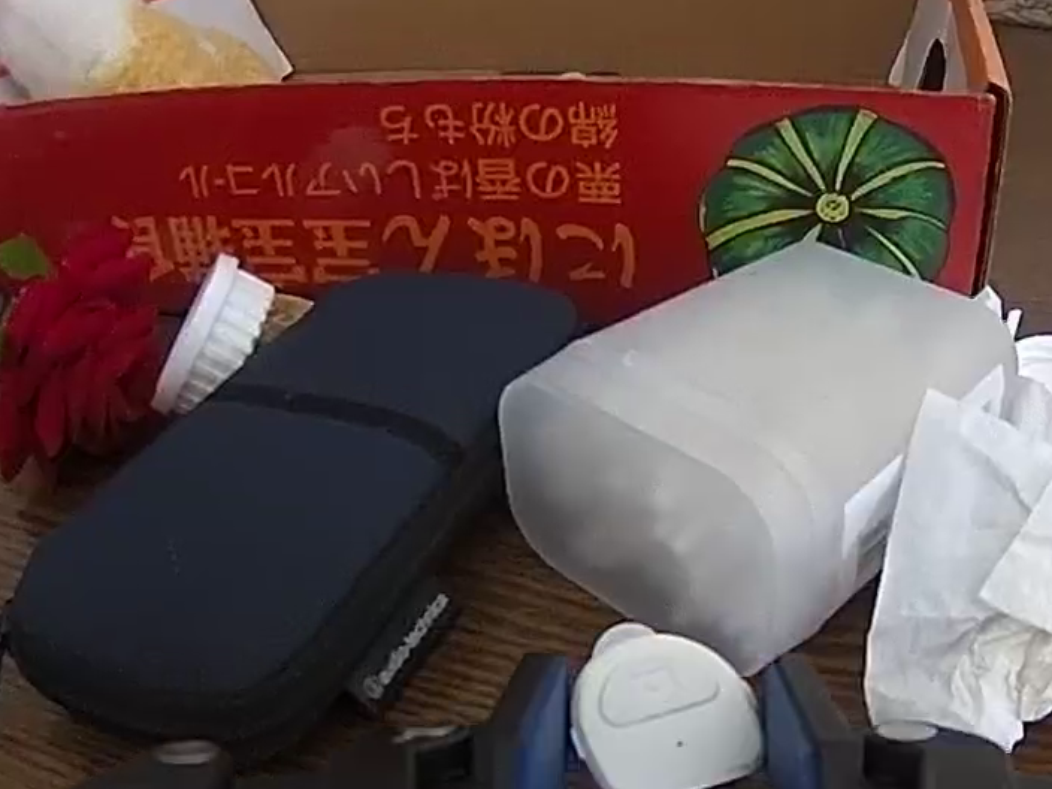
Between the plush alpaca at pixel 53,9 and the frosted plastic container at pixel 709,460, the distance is 282 millimeters.
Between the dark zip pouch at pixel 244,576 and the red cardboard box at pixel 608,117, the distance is 136 millimeters.
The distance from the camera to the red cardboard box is 250 millimeters.
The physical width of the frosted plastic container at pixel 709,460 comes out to 61 millimeters.
